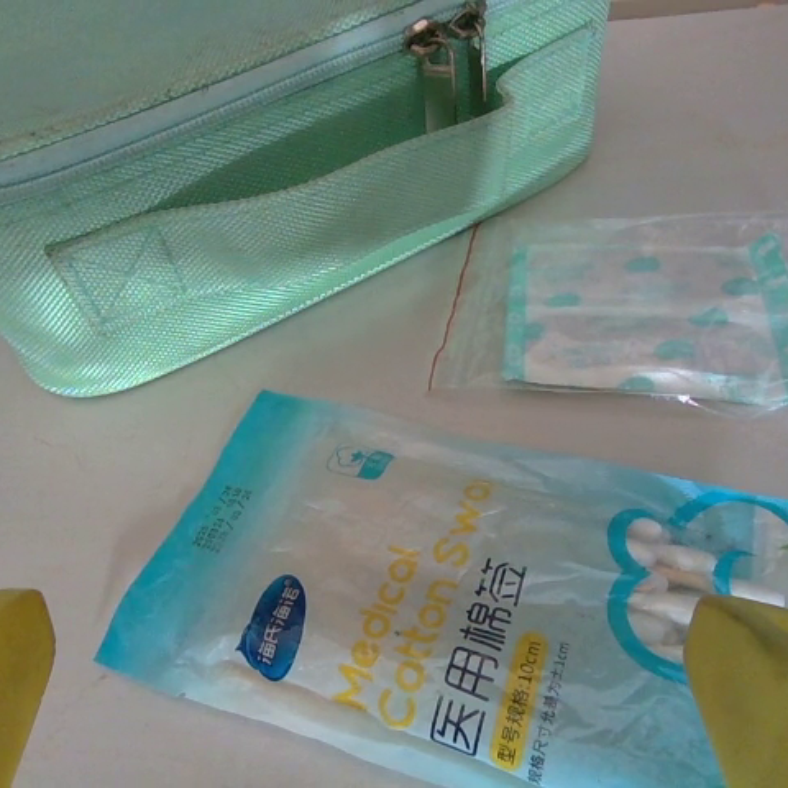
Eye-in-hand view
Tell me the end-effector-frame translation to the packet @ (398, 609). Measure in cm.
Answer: right: 0.7, down: 3.8 and forward: 4.1
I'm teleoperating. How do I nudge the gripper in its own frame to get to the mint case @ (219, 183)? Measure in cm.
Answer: left: 4.2, up: 4.4 and forward: 11.9
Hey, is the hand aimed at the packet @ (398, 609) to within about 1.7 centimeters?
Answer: No
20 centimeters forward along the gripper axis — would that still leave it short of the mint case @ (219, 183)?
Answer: No
